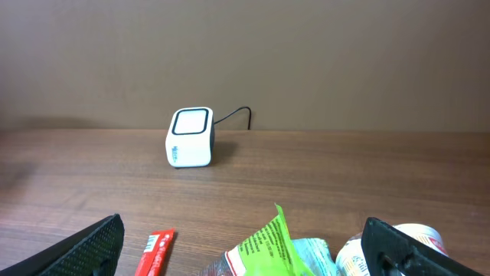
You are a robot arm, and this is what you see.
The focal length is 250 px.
### For alignment with the red-edged packet, what lateral step should the arm take? I need it in cm. Return JSON. Positive means right.
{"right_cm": -11.4}

### With 10 cm more along my pointing direction, would I still be short of the red-edged packet? Return JSON.
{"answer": true}

### Going by the picture from the wrist, should the gripper shift up or shift down to point at the red-edged packet? Return JSON.
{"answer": "down"}

